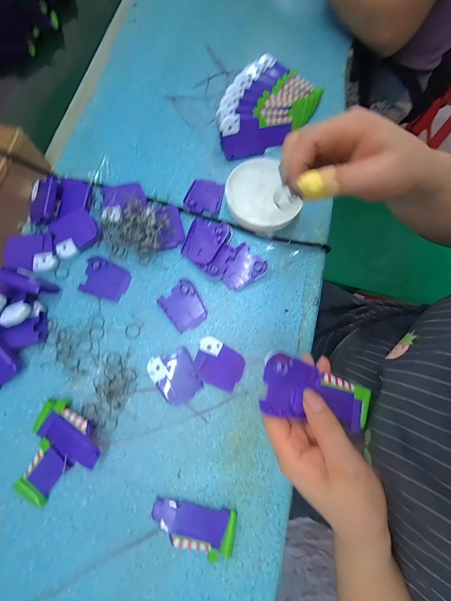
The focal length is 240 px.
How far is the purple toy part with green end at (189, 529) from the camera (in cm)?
25.5
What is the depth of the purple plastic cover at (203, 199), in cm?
35.1
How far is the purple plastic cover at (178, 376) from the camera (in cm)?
29.1
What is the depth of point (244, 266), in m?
0.32
